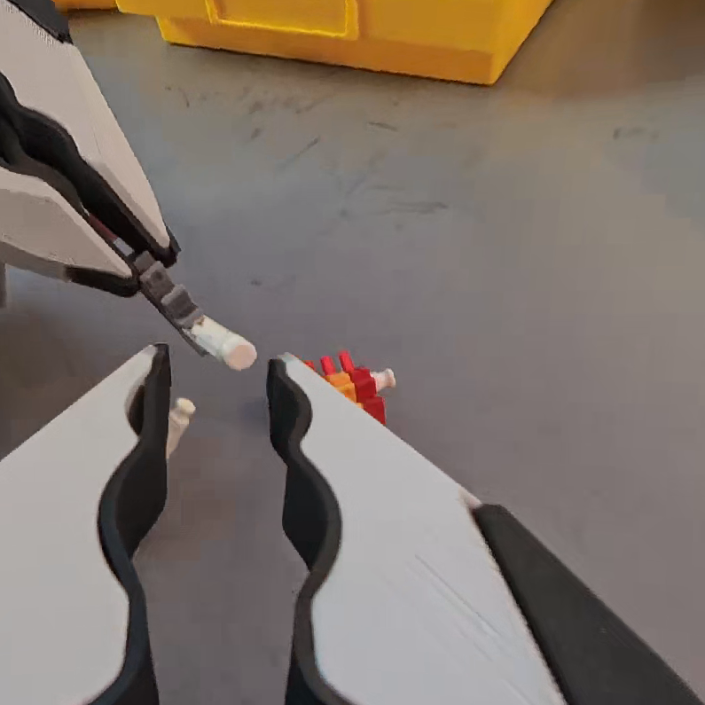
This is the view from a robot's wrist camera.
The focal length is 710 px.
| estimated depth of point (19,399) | 25 cm. |
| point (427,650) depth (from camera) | 7 cm. |
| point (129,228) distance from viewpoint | 16 cm. |
